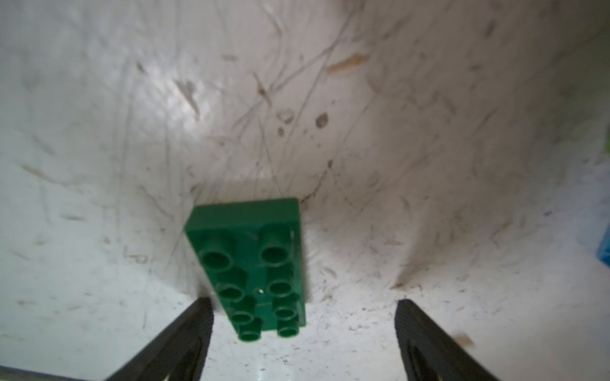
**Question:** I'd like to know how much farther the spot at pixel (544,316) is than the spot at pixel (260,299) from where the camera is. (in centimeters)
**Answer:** 5.4 centimetres

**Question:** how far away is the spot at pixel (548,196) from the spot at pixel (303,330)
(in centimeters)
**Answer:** 12.1 centimetres

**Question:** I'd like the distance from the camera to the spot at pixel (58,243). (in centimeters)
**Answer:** 6.7 centimetres

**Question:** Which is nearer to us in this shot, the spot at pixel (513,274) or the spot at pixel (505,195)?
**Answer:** the spot at pixel (505,195)

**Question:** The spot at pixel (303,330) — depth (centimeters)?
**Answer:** 11.9 centimetres

